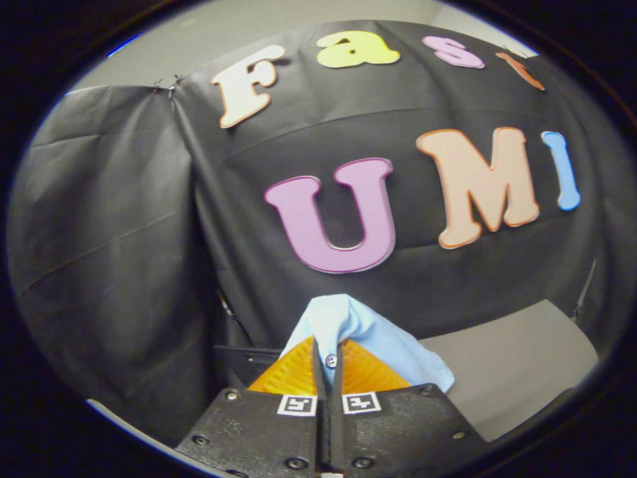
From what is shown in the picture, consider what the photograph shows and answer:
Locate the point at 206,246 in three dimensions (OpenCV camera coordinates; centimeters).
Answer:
(-33.0, 2.3, 58.2)

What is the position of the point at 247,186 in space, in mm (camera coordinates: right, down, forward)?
(-193, -162, 552)

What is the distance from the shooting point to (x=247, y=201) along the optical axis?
567 millimetres

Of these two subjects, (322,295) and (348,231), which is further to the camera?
(322,295)

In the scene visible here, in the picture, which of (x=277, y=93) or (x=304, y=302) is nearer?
(x=277, y=93)

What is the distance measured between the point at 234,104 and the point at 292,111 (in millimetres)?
204

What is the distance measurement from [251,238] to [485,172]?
635mm

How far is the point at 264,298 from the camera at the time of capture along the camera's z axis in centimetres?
62.8

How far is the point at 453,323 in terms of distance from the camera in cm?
50.3

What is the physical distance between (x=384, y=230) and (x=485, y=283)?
33.6 centimetres

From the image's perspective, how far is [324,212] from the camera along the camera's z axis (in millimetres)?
510

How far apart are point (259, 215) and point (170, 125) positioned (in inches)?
20.98

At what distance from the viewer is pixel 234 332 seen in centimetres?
60.1

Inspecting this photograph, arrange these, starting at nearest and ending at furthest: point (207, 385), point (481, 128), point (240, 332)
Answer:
point (481, 128)
point (207, 385)
point (240, 332)

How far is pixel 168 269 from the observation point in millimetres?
457

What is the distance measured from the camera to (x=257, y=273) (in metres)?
0.614

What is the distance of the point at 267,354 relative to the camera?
386 mm
